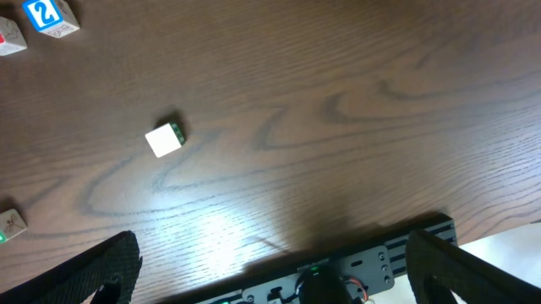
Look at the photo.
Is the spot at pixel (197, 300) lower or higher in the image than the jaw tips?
lower

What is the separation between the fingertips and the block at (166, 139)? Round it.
10 in

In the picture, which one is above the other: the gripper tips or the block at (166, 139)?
the block at (166, 139)

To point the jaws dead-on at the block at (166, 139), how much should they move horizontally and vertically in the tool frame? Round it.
left by 5 in, then down by 2 in

